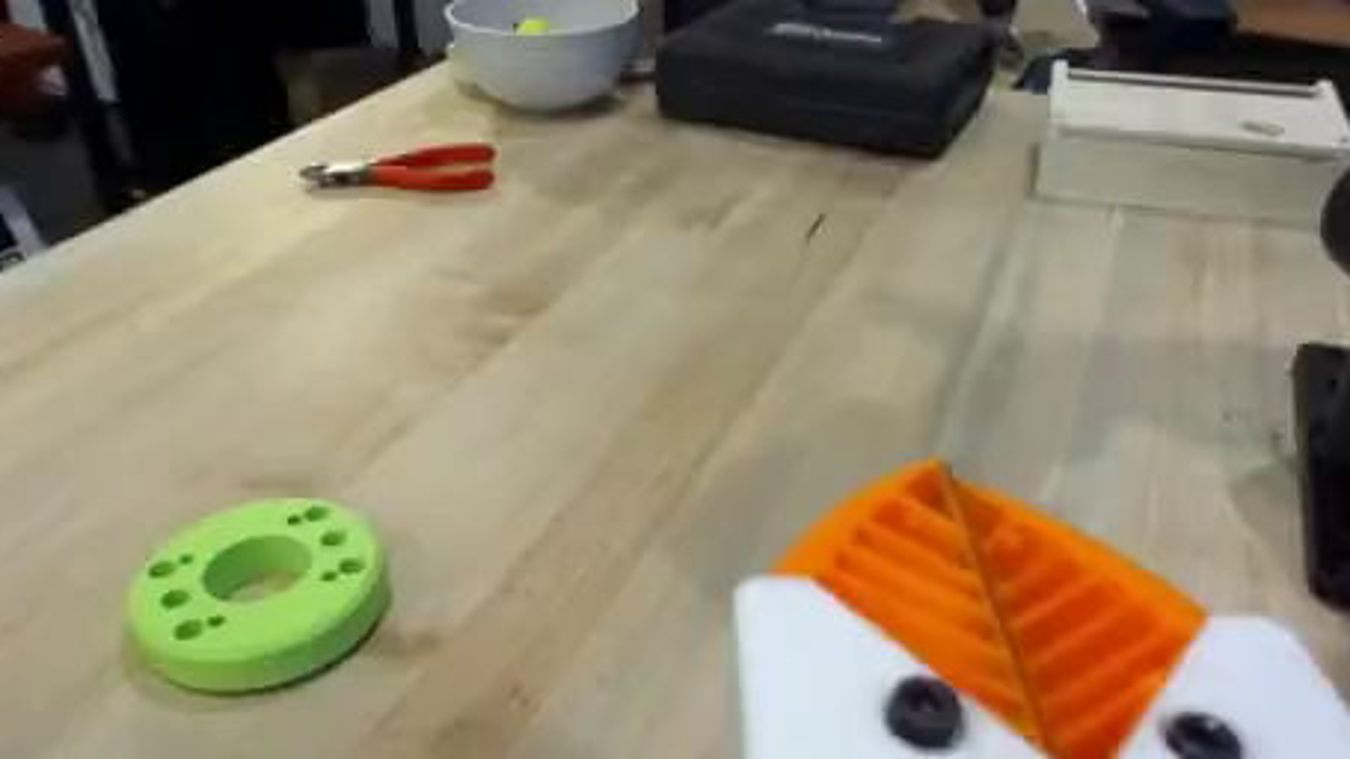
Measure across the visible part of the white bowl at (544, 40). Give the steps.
Actual size ≈ 14.6 cm
Edges: (449, 47), (636, 47)
Size in the image = 636 − 449 = 187 px
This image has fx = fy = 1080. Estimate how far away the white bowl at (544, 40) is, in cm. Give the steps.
Depth = focal length × actual size ÷ size in the image = 1080 × 14.6 ÷ 187 = 84.3 cm
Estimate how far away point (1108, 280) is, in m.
0.631
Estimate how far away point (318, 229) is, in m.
0.688
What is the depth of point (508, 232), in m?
0.684
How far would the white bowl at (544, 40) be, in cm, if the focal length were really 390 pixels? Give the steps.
Depth = focal length × actual size ÷ size in the image = 390 × 14.6 ÷ 187 = 30.4 cm
